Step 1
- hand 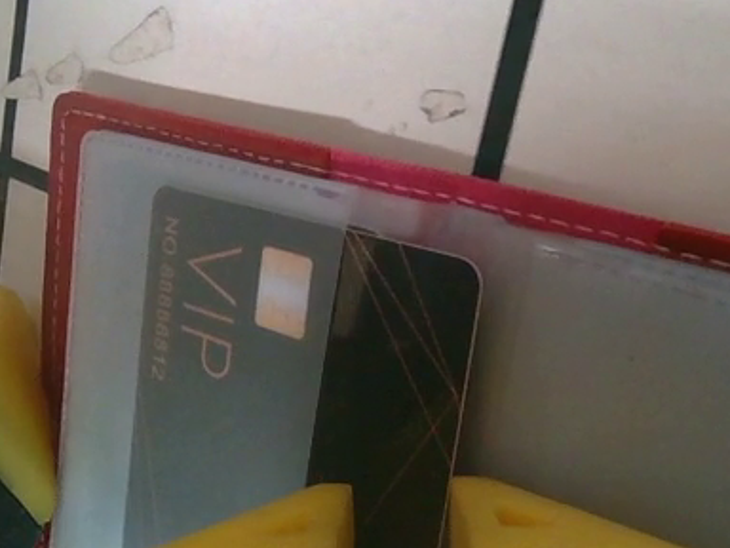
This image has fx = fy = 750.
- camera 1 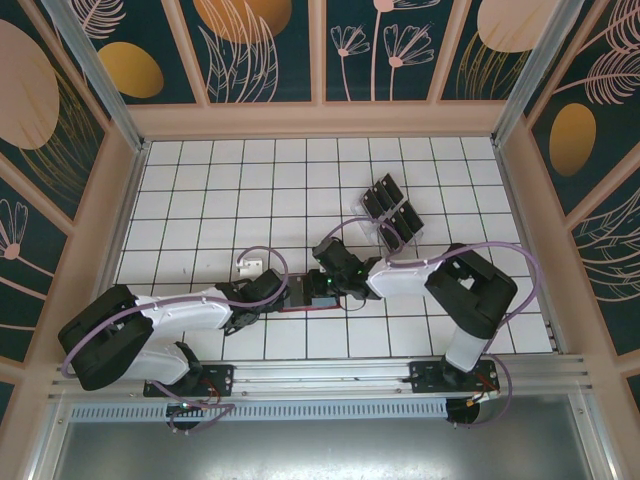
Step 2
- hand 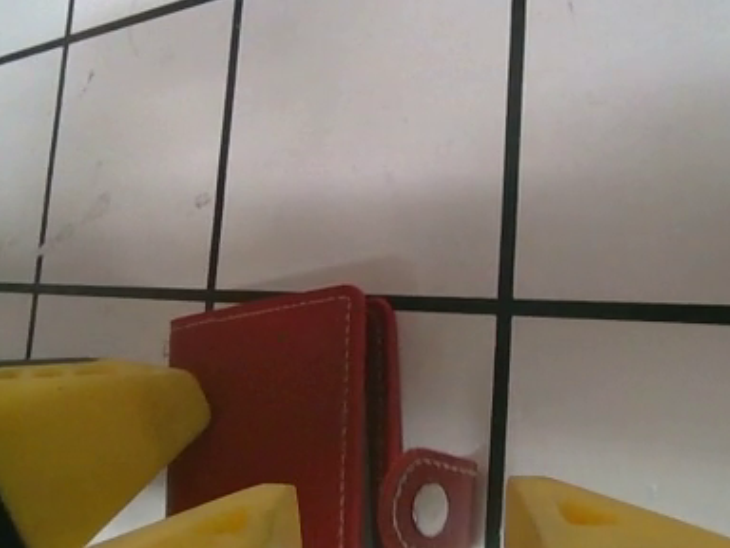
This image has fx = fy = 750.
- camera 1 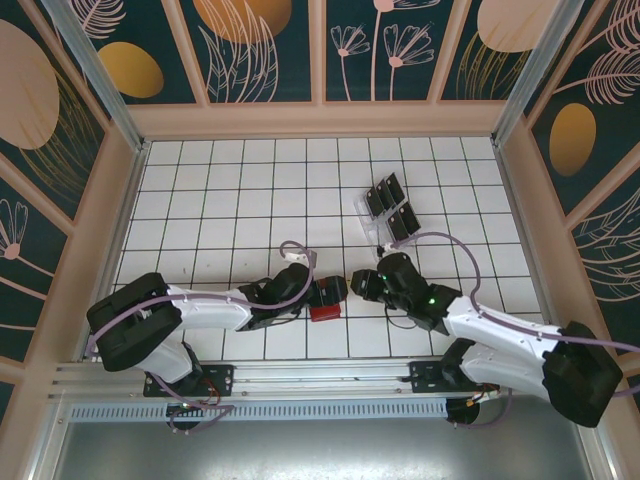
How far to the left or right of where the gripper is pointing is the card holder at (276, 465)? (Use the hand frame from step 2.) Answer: Left by 2.9 cm.
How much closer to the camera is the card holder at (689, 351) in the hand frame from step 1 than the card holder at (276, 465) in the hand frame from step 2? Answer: 10.4 cm.
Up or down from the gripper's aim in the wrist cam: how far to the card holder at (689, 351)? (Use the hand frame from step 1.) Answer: Up by 2.6 cm.
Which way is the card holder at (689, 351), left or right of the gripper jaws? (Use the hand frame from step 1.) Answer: Right.
